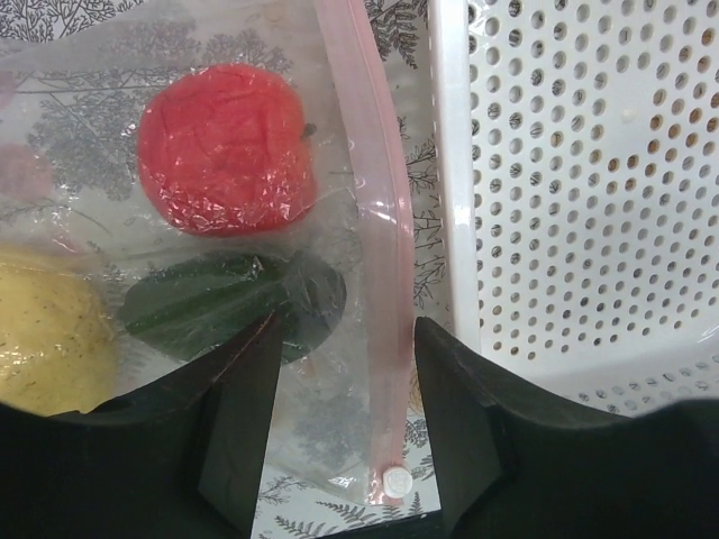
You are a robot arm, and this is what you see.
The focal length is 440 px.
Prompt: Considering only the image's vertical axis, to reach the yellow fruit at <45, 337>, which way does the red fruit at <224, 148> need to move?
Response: down

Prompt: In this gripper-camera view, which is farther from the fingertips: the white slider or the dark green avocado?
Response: white slider

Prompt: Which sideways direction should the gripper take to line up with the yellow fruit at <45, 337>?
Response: left

